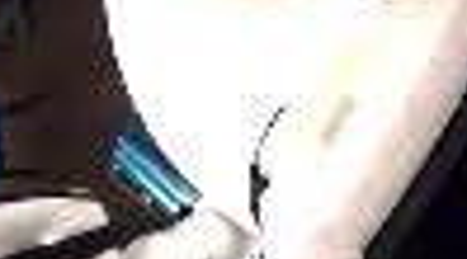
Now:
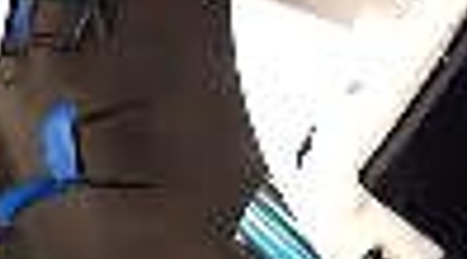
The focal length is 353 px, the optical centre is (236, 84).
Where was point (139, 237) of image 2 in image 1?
hidden
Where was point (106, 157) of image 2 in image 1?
[27, 153]
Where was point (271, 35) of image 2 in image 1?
out of view
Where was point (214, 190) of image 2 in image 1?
hidden
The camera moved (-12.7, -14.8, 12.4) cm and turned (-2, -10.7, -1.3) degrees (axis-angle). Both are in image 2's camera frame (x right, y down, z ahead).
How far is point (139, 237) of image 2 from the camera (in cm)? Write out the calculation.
Same point in image 1: hidden, so can't triangulate
Estimated depth ≈ 218.1 cm
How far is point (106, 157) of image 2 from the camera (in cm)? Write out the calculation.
Same point in image 1: (27, 153)
Lens distortion: too large to triangulate
Estimated depth ≈ 249.1 cm
